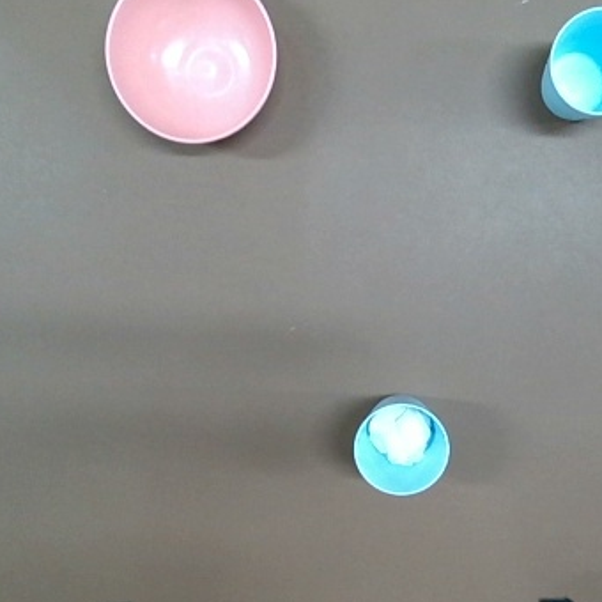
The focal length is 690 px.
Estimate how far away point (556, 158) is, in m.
0.585
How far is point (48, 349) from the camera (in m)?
0.623
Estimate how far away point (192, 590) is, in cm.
66.5
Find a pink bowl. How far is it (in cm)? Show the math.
Position in the image: (190, 38)
Edges: (105, 52), (275, 52)
Size in pixels = 275 − 105 = 170 px
Physical size ≈ 13.4 cm
Distance = focal length × physical size / size in pixels = 690 × 13.4 / 170 = 54.4 cm
